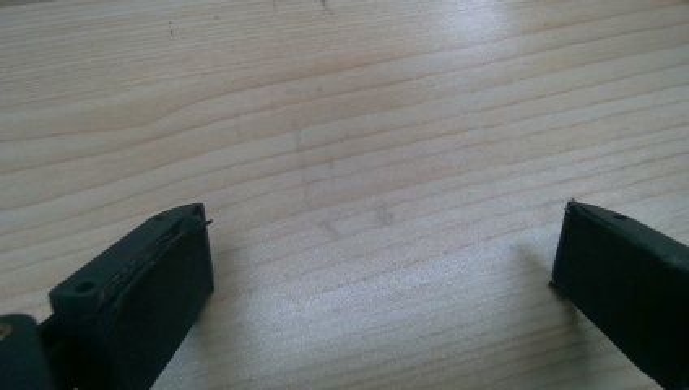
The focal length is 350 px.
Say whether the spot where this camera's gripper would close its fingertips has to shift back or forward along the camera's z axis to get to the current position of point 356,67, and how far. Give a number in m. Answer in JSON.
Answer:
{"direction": "forward", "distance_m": 0.018}

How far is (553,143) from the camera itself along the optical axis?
4.56 inches

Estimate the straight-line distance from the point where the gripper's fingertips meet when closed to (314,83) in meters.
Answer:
0.054

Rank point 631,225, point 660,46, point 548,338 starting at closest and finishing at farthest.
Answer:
point 631,225, point 548,338, point 660,46

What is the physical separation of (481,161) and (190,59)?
4.44 inches

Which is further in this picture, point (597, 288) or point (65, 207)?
point (65, 207)

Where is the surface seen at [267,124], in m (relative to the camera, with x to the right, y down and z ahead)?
(-0.026, -0.024, 0.121)

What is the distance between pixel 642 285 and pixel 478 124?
7.0 centimetres

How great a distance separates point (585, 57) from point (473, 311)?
0.355 feet

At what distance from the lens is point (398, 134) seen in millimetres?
118

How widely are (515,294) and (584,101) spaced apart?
77mm

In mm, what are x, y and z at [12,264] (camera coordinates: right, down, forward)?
(-96, 20, 101)

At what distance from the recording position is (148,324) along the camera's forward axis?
2.47 inches

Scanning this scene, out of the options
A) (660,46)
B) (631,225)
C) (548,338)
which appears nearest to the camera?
(631,225)

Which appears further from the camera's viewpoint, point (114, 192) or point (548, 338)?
point (114, 192)

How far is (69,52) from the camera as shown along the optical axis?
137mm

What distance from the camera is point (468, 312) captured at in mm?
93

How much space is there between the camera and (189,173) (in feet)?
0.370

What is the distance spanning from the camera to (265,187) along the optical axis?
0.110 m

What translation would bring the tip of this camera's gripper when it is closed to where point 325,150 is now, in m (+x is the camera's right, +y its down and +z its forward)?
(-0.016, -0.022, 0.002)

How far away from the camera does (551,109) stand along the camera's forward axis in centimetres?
12.2

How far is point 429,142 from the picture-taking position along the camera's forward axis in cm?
11.7

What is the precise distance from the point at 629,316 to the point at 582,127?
7.4cm

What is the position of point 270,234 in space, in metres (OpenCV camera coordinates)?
(-0.022, 0.012, 0.103)

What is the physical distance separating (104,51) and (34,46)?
29mm

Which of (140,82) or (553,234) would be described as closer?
(553,234)

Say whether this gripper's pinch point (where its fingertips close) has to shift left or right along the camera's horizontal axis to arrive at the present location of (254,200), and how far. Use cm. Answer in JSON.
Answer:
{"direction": "left", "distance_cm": 3.7}
